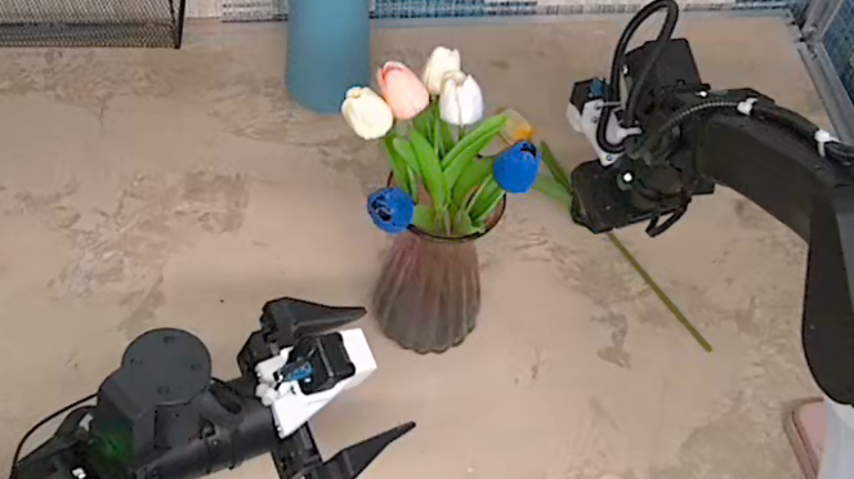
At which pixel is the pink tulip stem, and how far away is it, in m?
(405, 88), 0.771 m
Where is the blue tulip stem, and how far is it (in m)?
(393, 210), 0.714 m
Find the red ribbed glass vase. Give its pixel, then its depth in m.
(429, 291), 0.986 m
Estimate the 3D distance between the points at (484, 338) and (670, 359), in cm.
18.1
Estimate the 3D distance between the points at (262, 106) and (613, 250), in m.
0.426
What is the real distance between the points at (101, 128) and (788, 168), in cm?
74.8
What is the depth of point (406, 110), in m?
0.767
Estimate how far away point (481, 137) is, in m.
0.782
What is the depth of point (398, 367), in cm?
94.1
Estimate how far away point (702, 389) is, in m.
0.935
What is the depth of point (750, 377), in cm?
94.5
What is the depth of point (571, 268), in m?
1.022
